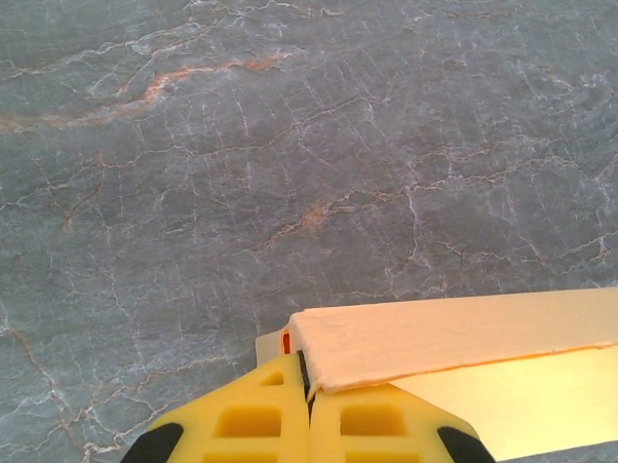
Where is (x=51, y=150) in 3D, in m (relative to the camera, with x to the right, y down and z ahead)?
(-0.131, -0.041, 0.202)

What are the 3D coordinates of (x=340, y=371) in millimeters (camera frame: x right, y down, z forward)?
(6, 27, 79)

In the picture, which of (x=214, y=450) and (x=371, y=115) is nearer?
(x=214, y=450)

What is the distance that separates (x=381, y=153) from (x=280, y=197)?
2.74 inches

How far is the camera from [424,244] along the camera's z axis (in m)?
0.237

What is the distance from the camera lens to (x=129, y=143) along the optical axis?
0.212 metres

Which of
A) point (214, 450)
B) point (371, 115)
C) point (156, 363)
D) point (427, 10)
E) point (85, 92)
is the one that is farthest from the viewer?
point (427, 10)

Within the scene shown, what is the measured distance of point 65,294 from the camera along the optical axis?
0.187m

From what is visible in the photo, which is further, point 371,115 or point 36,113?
point 371,115

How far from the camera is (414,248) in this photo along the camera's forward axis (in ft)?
0.771

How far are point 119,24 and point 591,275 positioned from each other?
327 mm

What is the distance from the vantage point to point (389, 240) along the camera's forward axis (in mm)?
233

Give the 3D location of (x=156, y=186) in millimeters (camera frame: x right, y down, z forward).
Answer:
(-80, -24, 210)

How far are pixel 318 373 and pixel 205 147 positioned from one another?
0.559 ft

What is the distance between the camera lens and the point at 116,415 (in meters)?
0.180

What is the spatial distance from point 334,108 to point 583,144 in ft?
0.605

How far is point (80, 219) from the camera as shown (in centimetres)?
19.7

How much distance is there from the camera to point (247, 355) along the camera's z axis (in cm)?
19.9

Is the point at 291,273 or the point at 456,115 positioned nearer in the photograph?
the point at 291,273

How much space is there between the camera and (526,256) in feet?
0.826

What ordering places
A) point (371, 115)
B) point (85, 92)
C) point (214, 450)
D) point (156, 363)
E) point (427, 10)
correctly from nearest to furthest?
point (214, 450) < point (156, 363) < point (85, 92) < point (371, 115) < point (427, 10)

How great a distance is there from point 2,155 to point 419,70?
0.809 ft

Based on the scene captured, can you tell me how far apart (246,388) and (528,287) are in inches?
8.81
